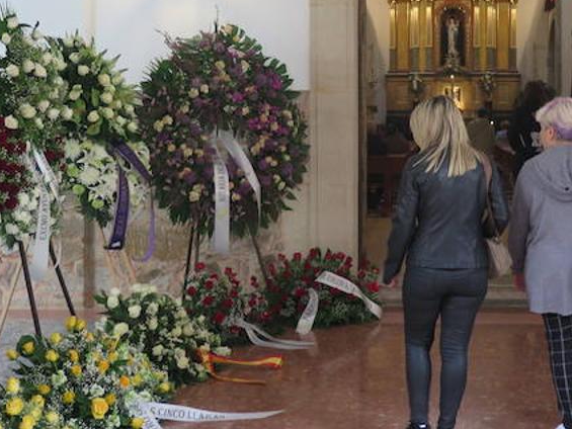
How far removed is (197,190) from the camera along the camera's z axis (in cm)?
675

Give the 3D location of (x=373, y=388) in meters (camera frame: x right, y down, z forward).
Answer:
(0.50, 0.98, 5.66)

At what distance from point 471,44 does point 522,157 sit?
495cm

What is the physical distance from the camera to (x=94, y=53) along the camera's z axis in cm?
571

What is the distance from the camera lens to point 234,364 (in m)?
6.20

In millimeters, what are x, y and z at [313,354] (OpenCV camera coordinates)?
(184, 900, 6445)

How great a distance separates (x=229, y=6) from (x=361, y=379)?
3.46 metres

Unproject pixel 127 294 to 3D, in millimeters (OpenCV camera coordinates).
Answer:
(-912, 461, 5920)

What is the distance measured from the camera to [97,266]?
322 inches

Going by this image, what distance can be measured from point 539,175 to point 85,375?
2298 mm

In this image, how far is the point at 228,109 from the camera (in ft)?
22.0

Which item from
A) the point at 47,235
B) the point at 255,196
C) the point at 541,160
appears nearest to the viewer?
the point at 541,160

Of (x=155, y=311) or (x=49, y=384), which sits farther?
(x=155, y=311)

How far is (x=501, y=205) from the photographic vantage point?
433 cm

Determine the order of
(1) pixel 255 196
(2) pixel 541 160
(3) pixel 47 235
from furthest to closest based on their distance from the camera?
(1) pixel 255 196, (3) pixel 47 235, (2) pixel 541 160

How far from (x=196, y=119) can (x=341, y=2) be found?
179 centimetres

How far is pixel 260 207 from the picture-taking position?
7138 mm

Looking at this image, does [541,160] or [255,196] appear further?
[255,196]

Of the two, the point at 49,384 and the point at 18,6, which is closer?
the point at 49,384

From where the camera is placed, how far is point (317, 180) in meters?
7.89

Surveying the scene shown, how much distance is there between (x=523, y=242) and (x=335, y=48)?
365 cm

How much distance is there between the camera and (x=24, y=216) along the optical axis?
5.02 metres

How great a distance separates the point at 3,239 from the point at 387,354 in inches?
102
